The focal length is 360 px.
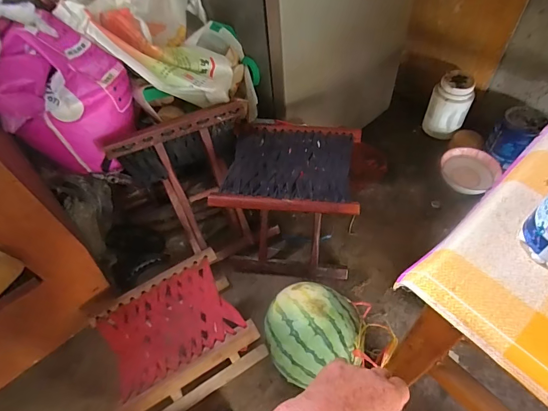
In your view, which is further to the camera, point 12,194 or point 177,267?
point 177,267

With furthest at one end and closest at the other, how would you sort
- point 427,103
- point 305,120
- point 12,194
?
point 427,103 > point 305,120 > point 12,194

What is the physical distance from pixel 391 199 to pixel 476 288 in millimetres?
736

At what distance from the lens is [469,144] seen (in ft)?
3.677

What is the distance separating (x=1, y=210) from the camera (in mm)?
545

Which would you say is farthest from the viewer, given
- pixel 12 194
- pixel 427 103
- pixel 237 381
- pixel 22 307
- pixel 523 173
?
pixel 427 103

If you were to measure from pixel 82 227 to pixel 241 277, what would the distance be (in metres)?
0.437

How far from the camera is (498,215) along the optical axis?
38.2 cm

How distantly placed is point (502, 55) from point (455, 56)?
0.454 feet

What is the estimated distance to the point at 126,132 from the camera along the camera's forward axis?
881mm

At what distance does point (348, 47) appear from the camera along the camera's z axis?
3.209 ft

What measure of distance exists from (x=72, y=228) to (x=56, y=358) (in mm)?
327

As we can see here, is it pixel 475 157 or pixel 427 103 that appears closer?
pixel 475 157

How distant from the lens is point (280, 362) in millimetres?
698

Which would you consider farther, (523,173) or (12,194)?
(12,194)

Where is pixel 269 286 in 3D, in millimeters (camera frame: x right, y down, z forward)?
(-11, 212, 933)

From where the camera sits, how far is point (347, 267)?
0.925m

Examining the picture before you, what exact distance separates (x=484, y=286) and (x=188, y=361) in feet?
1.800

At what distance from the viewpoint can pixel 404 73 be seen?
4.066 ft

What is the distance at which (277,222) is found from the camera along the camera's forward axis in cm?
106.1

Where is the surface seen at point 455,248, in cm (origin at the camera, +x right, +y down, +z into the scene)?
(19.1, 4.5, 36.4)

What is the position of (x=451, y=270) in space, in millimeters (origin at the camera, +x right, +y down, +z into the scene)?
(177, 65, 346)

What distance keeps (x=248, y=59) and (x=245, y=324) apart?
0.676 m
